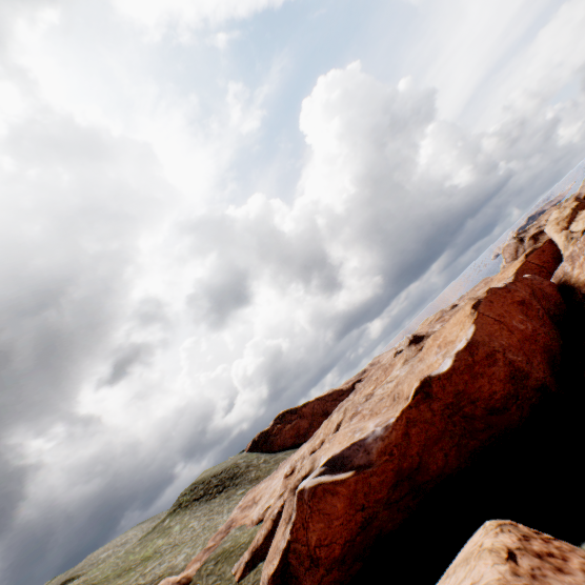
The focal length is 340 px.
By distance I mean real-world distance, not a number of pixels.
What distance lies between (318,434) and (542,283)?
99.8ft

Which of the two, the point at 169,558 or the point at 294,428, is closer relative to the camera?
the point at 169,558

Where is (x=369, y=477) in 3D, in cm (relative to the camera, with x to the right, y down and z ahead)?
(476, 1148, 2175)

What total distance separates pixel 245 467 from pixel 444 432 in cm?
4303

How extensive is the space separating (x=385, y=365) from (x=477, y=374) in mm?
30586

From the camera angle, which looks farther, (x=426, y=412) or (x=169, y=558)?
(x=169, y=558)

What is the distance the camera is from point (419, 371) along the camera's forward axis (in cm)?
3052

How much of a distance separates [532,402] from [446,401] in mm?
7435

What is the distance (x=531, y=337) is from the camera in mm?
28921

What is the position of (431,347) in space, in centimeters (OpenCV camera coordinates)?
(1246, 494, 3123)

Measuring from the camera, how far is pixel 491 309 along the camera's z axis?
2866cm

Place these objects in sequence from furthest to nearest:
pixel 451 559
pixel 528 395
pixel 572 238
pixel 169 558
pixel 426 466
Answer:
pixel 572 238 → pixel 169 558 → pixel 528 395 → pixel 426 466 → pixel 451 559

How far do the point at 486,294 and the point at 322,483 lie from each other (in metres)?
21.4

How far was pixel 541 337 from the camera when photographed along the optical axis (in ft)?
97.5

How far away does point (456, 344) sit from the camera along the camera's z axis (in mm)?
27055

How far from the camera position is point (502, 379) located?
25.1 metres

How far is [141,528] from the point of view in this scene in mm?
77589

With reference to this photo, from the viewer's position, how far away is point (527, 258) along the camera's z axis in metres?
52.0

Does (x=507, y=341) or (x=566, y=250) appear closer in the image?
(x=507, y=341)

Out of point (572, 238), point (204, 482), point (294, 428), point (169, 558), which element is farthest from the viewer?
point (294, 428)

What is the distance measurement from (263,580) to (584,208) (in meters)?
63.0

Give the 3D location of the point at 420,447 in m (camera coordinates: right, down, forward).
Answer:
(8.46, 10.32, 23.39)

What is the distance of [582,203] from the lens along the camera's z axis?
5293 cm
